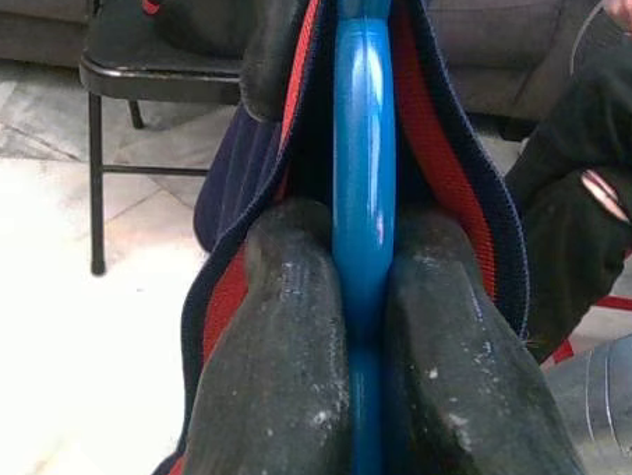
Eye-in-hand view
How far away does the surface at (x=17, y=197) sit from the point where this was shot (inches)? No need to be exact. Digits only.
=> 39
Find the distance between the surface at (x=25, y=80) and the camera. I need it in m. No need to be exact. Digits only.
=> 1.23
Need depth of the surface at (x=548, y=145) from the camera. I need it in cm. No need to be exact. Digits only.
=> 59
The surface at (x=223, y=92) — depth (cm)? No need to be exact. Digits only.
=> 72
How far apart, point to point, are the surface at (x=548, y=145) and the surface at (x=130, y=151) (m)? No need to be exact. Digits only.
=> 0.82
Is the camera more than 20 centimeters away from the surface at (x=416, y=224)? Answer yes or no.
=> no
